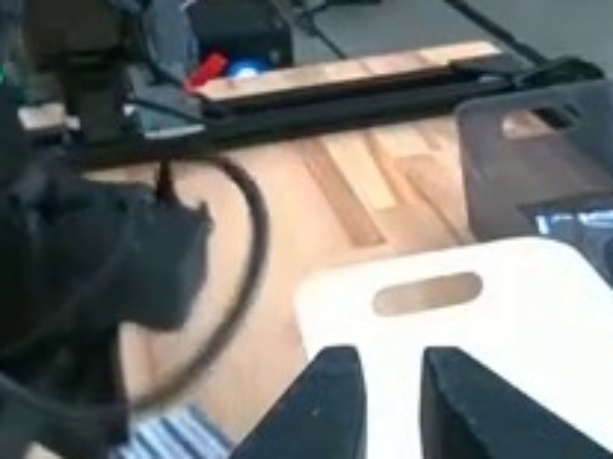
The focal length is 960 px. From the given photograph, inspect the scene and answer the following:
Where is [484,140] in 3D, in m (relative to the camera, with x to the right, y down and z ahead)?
(0.119, -0.059, 0.640)

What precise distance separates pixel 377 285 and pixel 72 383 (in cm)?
15.3

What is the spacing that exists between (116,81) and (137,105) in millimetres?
50

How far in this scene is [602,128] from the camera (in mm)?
677

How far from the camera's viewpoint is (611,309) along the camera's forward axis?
41.8 centimetres

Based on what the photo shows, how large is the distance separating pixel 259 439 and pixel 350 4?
3928 mm

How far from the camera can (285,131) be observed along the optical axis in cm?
81.6

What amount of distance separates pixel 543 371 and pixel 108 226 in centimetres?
19.8

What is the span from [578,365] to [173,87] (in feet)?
1.726

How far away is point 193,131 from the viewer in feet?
2.629

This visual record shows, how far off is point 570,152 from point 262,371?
0.290 m

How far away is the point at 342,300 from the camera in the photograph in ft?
1.467

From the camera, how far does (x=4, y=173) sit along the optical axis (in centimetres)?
35.5

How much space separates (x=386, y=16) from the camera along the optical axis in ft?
12.215

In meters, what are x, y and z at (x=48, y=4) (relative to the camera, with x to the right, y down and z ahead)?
(-0.187, -0.164, 0.703)

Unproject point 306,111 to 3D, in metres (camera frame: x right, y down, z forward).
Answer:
(0.001, -0.102, 0.834)

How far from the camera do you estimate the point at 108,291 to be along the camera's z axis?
0.361 m

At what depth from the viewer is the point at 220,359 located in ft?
1.769
